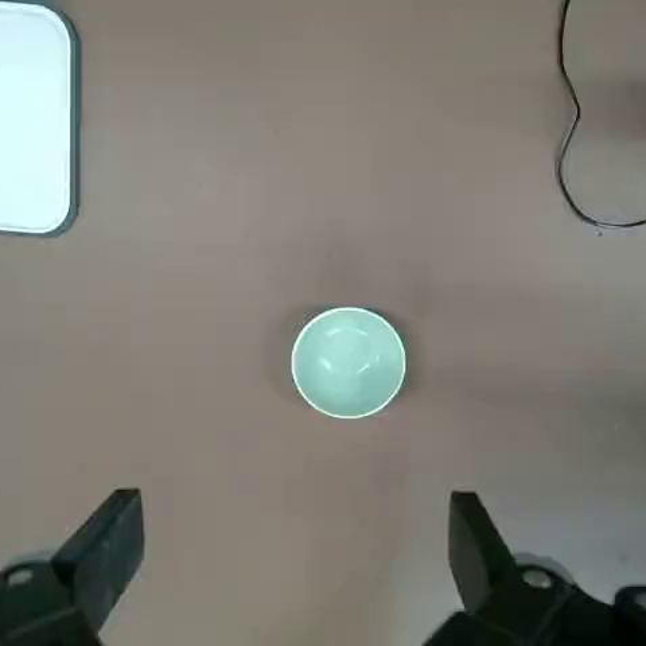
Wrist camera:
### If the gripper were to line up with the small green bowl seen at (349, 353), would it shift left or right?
right

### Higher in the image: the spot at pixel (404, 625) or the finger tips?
The finger tips

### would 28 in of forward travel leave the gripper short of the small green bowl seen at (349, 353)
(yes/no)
No

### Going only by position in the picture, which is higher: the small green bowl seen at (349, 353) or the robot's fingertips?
The small green bowl seen at (349, 353)

